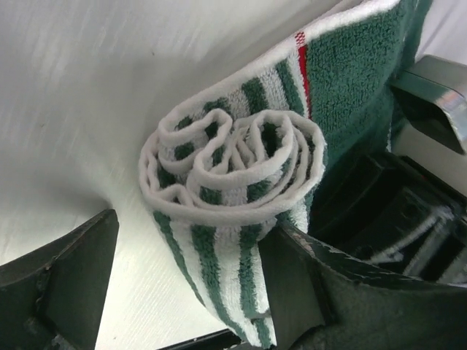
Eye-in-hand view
1. How far must I translate sideways so my jaws align with the striped towel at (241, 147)?
Right by 2.3 centimetres
2. How far ahead of the fingertips is the striped towel, measured along the gripper's pointing direction?
0.9 centimetres
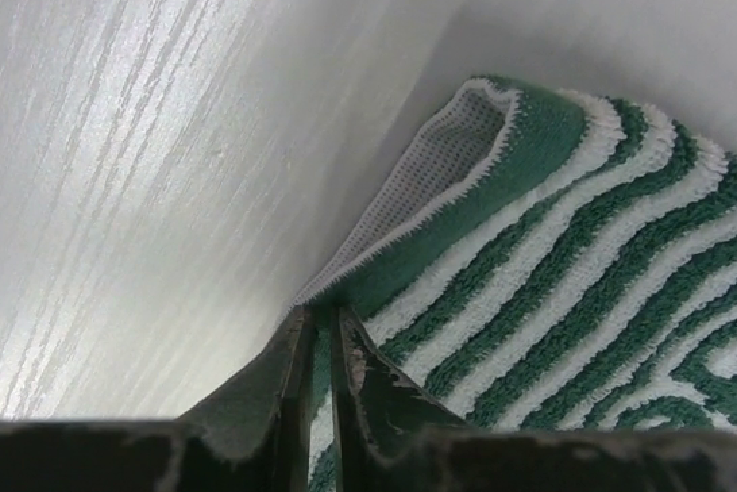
3. How far must I translate sideways so my jaws align with the striped towel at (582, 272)?
Right by 6.2 centimetres
